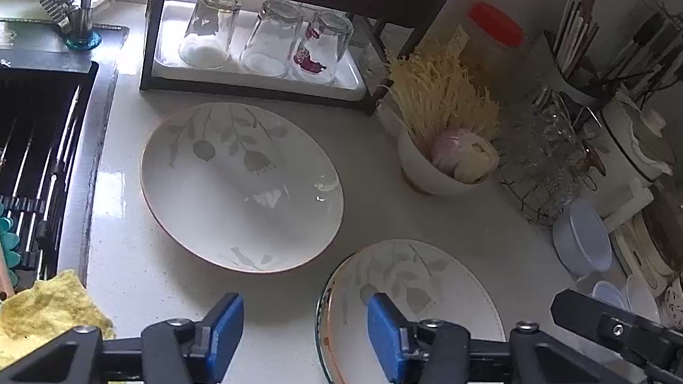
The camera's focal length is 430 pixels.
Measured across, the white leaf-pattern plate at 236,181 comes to 18.1 cm.
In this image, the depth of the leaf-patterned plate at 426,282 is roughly 38.9 cm.
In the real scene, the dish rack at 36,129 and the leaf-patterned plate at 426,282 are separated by 46.5 cm, point to point.
